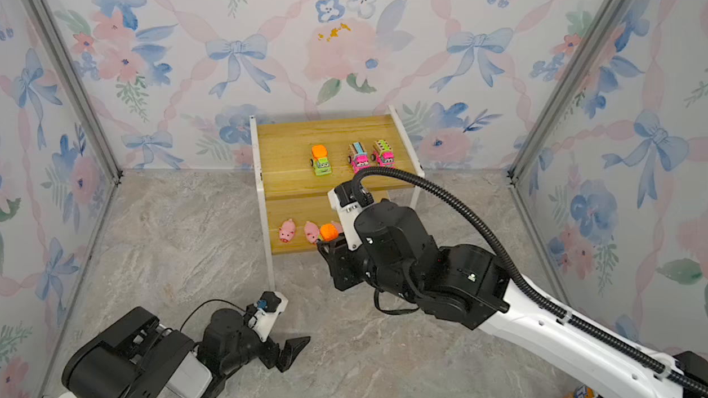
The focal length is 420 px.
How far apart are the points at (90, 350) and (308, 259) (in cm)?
61.8
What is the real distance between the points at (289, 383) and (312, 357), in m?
0.071
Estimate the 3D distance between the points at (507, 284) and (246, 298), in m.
0.640
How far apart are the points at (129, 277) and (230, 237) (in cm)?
26.0
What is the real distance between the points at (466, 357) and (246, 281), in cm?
51.3
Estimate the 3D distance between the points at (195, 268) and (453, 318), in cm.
70.2
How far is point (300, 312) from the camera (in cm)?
95.6
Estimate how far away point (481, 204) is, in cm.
115.4
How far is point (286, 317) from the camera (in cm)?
94.9
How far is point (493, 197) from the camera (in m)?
1.165
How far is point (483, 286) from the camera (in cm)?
44.4
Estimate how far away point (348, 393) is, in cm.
84.4
